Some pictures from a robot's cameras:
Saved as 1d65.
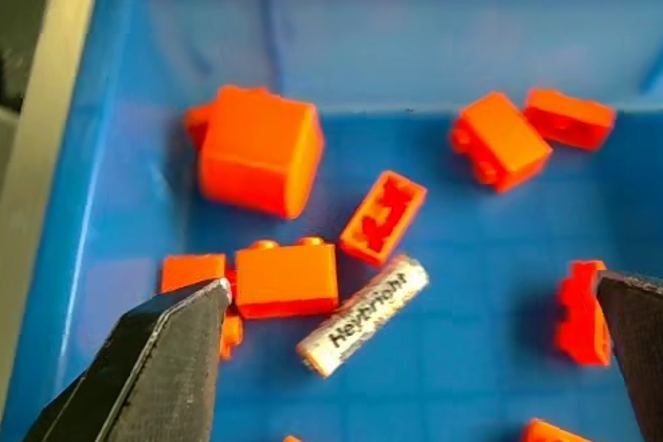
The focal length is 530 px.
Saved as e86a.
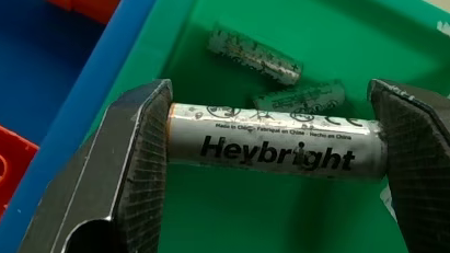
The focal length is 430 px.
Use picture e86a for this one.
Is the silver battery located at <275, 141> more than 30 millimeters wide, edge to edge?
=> No
